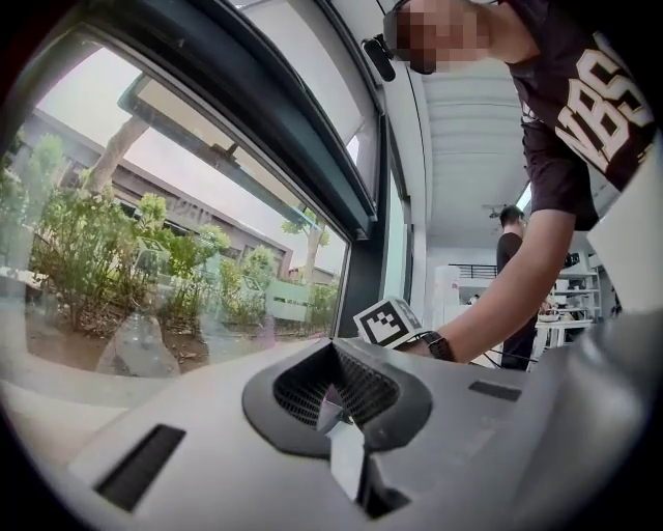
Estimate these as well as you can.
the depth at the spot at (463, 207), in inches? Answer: 88.6 in
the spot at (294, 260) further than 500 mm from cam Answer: no
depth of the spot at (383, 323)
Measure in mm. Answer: 197 mm
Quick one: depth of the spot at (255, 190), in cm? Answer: 26.1 cm
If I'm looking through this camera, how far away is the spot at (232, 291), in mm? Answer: 247 mm
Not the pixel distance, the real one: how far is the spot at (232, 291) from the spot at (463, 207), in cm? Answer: 344.5 cm
